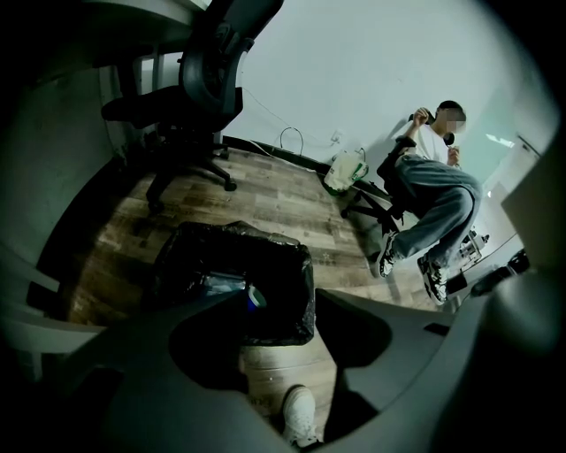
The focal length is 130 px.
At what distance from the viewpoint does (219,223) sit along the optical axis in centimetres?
57.5

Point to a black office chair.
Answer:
[199, 83]

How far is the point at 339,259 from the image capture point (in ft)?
2.217

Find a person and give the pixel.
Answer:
(436,209)

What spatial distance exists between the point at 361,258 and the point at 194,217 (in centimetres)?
93.3

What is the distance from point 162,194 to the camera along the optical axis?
54.9 cm

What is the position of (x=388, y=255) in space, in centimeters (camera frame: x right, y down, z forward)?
(59.7, 16.2, 62.9)

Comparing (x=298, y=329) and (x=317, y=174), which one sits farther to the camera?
(x=317, y=174)

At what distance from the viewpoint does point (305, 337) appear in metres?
0.168

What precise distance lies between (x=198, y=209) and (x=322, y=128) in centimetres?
103.3

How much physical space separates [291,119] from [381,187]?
3.947 feet

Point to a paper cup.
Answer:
(255,295)

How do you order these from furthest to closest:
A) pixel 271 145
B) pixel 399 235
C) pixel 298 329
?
pixel 271 145, pixel 399 235, pixel 298 329

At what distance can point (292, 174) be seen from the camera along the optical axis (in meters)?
1.014

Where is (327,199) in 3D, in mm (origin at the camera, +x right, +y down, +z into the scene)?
(343, -205, 975)

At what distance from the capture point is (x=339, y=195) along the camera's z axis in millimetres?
1080

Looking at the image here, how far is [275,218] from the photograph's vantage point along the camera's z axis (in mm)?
695

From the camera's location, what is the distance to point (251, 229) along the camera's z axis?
26.2 centimetres

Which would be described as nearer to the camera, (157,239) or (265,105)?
(157,239)

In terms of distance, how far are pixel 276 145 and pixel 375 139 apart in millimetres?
867

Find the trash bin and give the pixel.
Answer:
(297,318)
